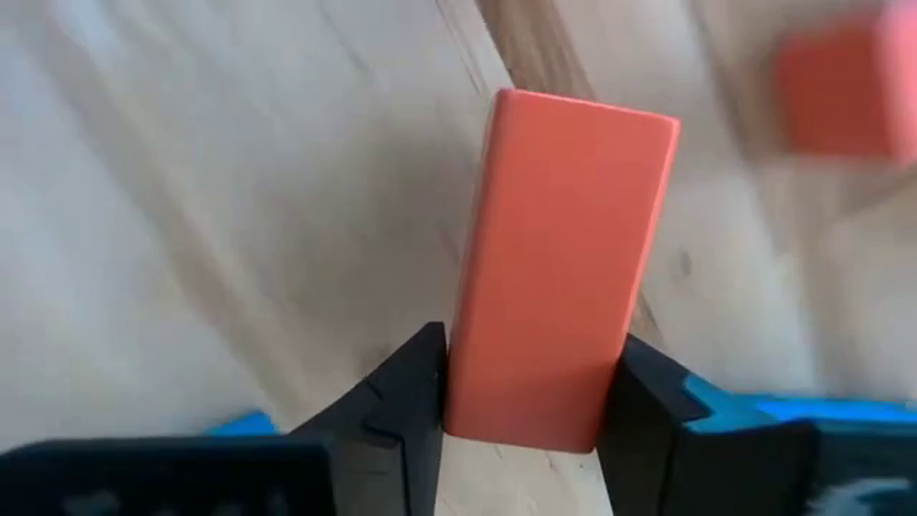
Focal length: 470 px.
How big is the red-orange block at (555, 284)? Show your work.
Actual span ≈ 5.9 cm
Opposite edges: (525, 445), (589, 103)
Span in the image = √((589 - 525)² + (445 - 103)²) = 348 px
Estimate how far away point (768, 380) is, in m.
0.134
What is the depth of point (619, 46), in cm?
11.5
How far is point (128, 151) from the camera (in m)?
0.119
